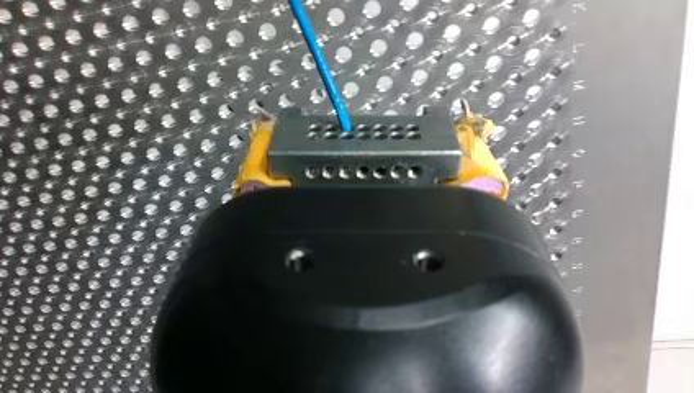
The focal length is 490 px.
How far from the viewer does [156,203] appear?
0.351 m

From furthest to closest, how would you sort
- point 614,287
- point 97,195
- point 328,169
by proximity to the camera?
point 97,195 > point 614,287 > point 328,169

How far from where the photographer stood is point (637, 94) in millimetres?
264

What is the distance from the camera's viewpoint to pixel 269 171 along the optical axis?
12.2 cm

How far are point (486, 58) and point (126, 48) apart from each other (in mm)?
212

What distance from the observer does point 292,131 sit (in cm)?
12.7

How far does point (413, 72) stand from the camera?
10.93 inches

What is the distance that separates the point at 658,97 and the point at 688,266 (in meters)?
0.510

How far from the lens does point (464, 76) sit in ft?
0.898

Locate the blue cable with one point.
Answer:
[323, 66]

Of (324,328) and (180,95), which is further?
(180,95)

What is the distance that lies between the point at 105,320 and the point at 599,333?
391mm

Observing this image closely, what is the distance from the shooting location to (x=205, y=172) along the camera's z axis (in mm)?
331

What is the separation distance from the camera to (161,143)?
326 mm

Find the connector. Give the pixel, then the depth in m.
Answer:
(364, 136), 0.125 m

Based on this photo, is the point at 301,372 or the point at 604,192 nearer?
the point at 301,372

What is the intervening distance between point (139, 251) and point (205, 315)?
1.085 ft

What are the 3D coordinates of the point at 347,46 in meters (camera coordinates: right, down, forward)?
(0.001, -0.087, 0.276)

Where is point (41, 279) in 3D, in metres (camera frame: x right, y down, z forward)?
(-0.252, 0.064, 0.408)
